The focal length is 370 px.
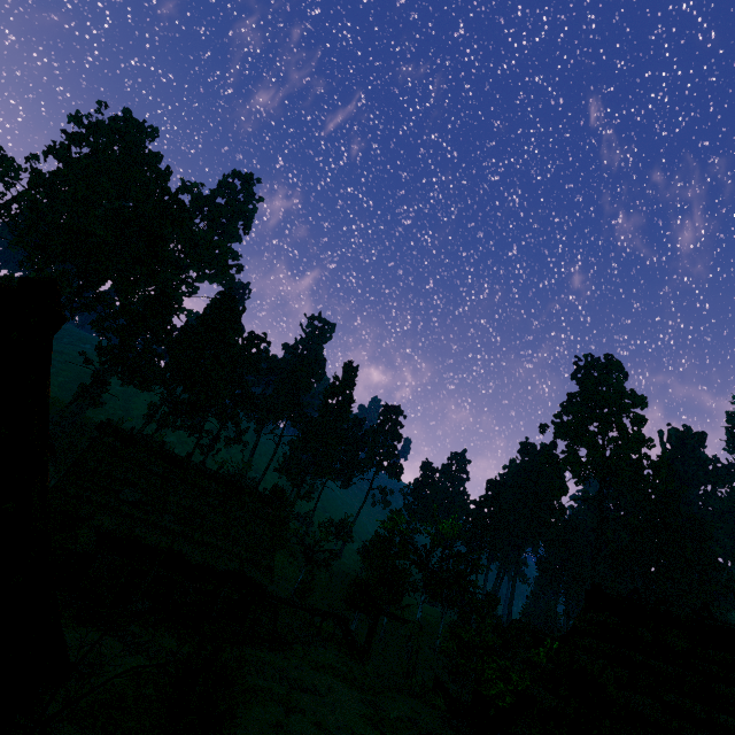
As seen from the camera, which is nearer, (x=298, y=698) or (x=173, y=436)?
(x=298, y=698)

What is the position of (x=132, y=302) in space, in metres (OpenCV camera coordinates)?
(-30.97, -8.56, 48.47)

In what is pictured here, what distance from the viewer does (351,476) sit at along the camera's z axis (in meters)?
69.1

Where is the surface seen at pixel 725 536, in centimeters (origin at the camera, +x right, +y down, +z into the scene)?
(7337, 3474, 7538)

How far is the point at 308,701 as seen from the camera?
16406 millimetres

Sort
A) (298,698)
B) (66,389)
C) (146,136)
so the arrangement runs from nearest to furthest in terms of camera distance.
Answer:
(298,698)
(146,136)
(66,389)

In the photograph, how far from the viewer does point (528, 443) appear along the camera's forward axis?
77.2 metres

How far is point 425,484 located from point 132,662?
62.3m

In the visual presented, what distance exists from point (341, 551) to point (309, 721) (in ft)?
178

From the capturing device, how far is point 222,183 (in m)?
72.2

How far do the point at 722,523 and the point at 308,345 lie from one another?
93576 millimetres

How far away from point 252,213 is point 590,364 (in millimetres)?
74844

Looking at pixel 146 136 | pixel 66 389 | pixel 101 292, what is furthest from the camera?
pixel 66 389

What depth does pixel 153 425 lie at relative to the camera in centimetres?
7769

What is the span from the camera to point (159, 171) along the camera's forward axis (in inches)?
2382

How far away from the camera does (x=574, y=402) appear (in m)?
67.4

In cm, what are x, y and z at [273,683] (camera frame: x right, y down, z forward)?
(-427, 1442, 1675)

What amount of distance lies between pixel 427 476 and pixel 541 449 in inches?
927

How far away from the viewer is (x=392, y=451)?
7094 cm

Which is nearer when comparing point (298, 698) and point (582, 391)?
point (298, 698)

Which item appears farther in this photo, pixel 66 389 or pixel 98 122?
pixel 66 389

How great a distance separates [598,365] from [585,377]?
3.18m

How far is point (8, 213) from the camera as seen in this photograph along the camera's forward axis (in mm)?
45906
